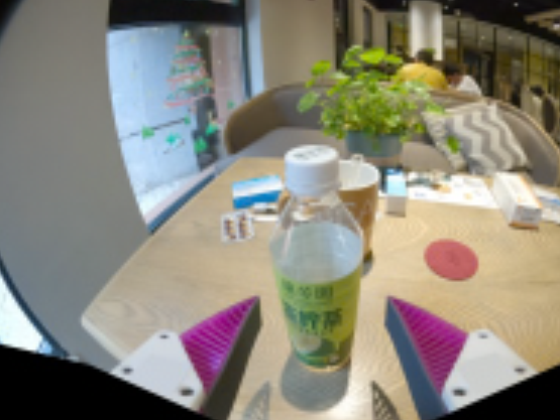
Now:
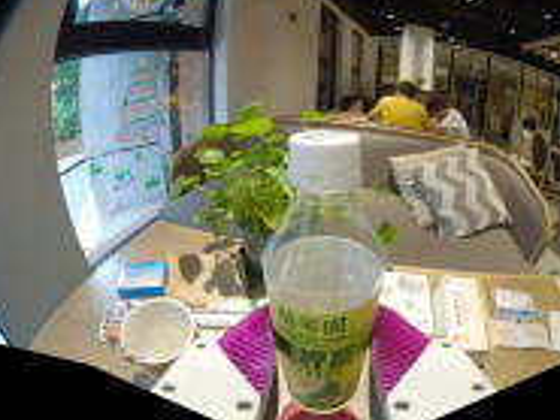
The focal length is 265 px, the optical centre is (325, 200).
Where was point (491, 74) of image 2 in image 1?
[498, 44]
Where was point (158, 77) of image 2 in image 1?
[201, 48]
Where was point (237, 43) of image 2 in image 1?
[268, 19]
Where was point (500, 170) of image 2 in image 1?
[517, 123]
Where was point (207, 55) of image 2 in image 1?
[241, 30]
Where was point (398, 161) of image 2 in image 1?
[430, 115]
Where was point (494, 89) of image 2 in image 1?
[502, 59]
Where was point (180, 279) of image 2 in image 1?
hidden
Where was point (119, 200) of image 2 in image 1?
[170, 163]
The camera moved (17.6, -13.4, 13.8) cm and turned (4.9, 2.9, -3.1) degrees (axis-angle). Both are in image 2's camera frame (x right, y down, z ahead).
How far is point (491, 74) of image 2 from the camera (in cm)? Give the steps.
Same point in image 1: (498, 44)
Lens distortion: too large to triangulate
Depth ≈ 464.3 cm
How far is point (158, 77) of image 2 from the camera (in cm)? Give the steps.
Same point in image 1: (201, 48)
Lens distortion: too large to triangulate
Depth ≈ 110.7 cm
